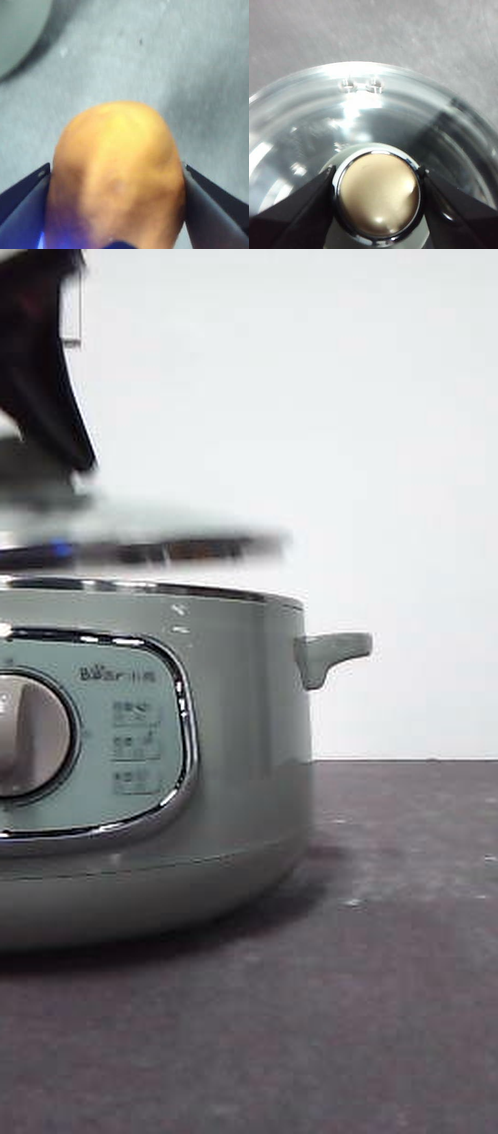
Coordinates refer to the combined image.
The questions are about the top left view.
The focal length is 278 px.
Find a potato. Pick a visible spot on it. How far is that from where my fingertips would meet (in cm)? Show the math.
Where the fingertips would meet: at (115, 170), depth ≈ 13.4 cm
Potato: at (113, 179), depth ≈ 9.2 cm
Forward = object depth - fingertip depth = 9.2 - 13.4 = -4.2 cm
Right of the fingertips ≈ -0.1 cm
Down from the fingertips ≈ -0.5 cm
Straight-line distance = √(forward² + right² + down²) = √((-4.2)² + (-0.1)² + (-0.5)²) = 4.2 cm
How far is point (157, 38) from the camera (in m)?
0.309
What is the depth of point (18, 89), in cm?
31.1
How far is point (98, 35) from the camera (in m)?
0.314
